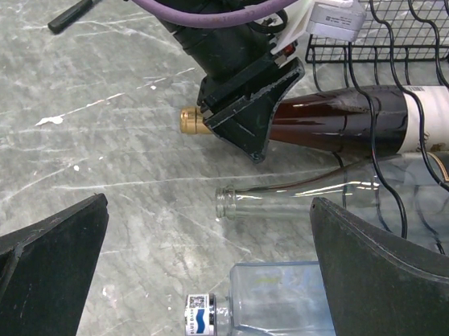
Input: Printing this photo line by line beginning at the top, would the bottle at (272, 318) start printing later than the gold cap at (193, 127)?
Output: yes
Input: Which wording, farther from or closer to, turns 'the bottle at (272, 318) is ___ the lens than the gold cap at (193, 127)' into an incorrect statement?
Output: farther from
Input: Would a leftward swipe starting at the gold cap at (193, 127), as seen by the camera, head toward the bottle at (272, 318)?
Output: no
Input: Suppose we store range-from-camera for the bottle at (272, 318) and the gold cap at (193, 127). Which gets the minimum of the two ranges, the bottle at (272, 318) or the gold cap at (193, 127)?
Output: the bottle
Input: Suppose the bottle at (272, 318) gets carried past the gold cap at (193, 127) to its far side. Would it go left or right across the image?
Output: left
